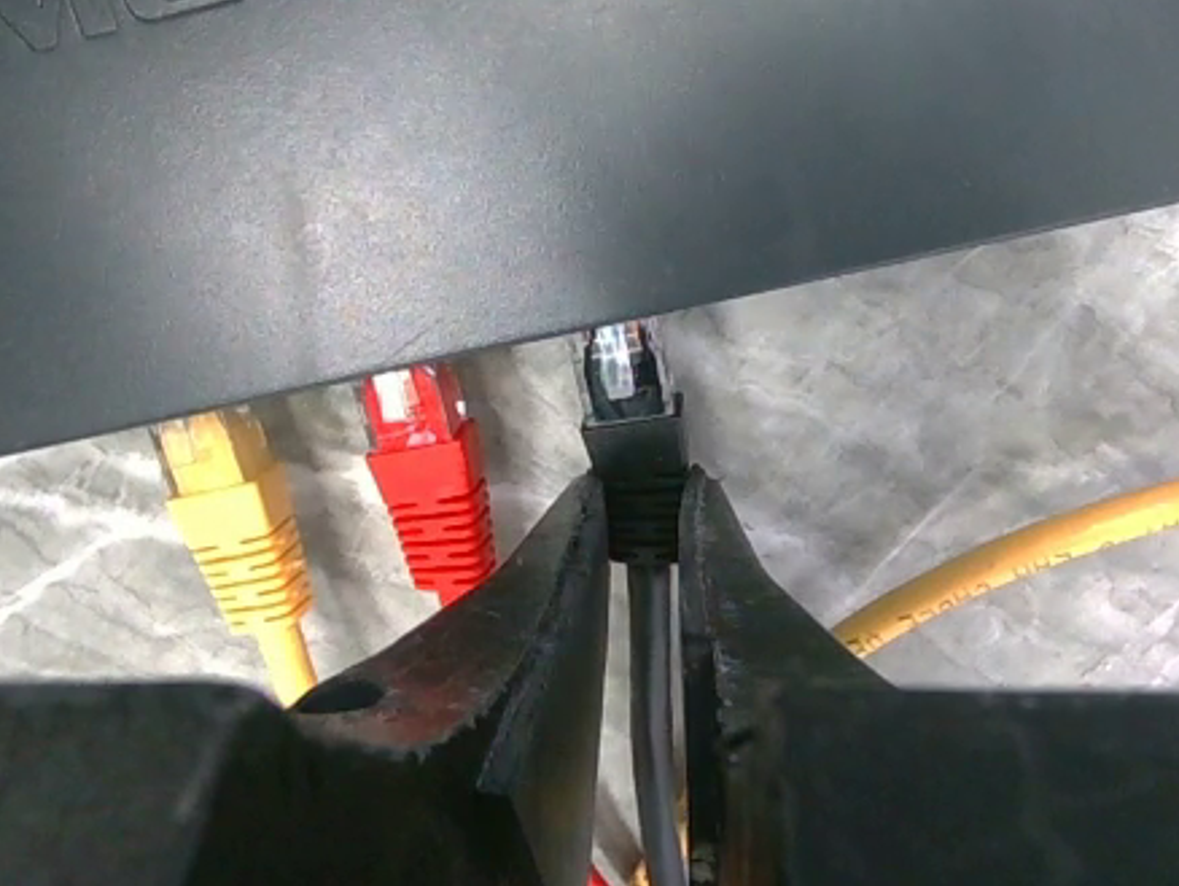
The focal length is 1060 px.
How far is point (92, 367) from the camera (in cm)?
12.6
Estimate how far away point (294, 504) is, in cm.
16.0
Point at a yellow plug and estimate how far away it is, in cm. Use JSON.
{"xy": [235, 515], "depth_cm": 14.0}
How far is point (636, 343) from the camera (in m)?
0.139
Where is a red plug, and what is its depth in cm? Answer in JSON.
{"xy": [426, 461], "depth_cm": 13.8}
